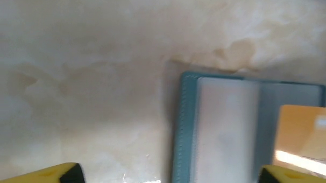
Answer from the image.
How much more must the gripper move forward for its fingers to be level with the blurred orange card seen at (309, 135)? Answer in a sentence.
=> The along-axis distance from the fingertips to the blurred orange card seen at (309, 135) works out to 47 millimetres.
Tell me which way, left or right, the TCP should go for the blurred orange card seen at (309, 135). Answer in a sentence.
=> Aligning the TCP with the blurred orange card seen at (309, 135) requires a shift to the right.
